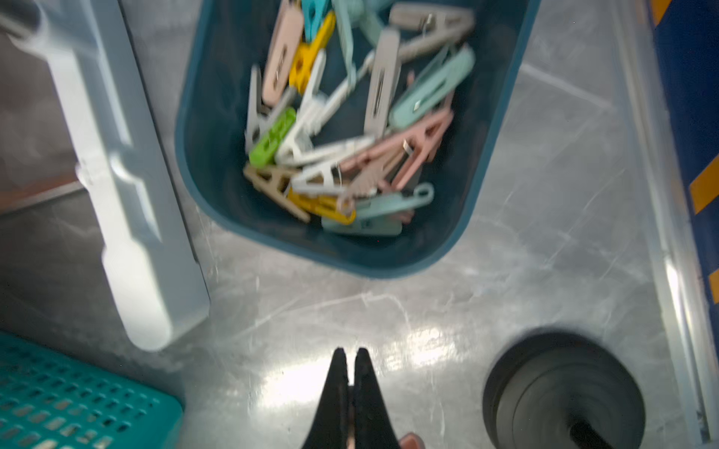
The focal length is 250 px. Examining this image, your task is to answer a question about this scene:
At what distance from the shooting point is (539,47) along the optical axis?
191mm

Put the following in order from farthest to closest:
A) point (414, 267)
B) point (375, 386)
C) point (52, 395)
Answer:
point (52, 395) > point (414, 267) > point (375, 386)

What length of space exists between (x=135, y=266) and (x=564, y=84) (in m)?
0.33

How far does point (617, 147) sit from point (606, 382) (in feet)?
0.54

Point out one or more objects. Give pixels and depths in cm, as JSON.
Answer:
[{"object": "tub", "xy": [201, 116], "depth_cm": 14.4}]

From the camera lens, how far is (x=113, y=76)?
0.18 metres

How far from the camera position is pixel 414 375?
0.21 m

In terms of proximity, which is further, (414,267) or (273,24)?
(273,24)

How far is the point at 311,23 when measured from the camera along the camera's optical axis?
0.593ft

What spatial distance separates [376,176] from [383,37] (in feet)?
0.29

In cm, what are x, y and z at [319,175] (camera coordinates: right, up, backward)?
(-2.2, 2.8, -17.2)

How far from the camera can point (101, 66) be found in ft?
0.57

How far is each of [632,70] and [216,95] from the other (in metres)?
0.30

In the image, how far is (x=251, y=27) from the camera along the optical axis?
6.54 inches

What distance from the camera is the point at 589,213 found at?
0.646 ft

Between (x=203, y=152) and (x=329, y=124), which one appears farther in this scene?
(x=329, y=124)

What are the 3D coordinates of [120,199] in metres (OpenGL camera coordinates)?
(-0.152, 0.012, -0.166)

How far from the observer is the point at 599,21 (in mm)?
188
